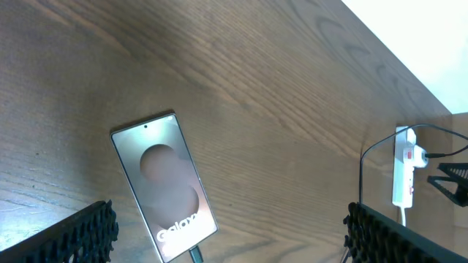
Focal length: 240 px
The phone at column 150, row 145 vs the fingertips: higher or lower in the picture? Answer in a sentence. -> In the picture, the phone at column 150, row 145 appears higher than the fingertips.
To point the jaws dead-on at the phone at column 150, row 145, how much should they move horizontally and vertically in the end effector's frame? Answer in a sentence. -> The sideways and vertical offset from the gripper's axis to the phone at column 150, row 145 is 9.9cm to the left and 6.3cm down.
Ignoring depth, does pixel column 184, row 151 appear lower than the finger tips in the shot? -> No.
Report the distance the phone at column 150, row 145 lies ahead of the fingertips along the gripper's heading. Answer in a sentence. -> Counting only the direction the gripper points, the phone at column 150, row 145 is ahead of the jaw tips by 16.9cm.
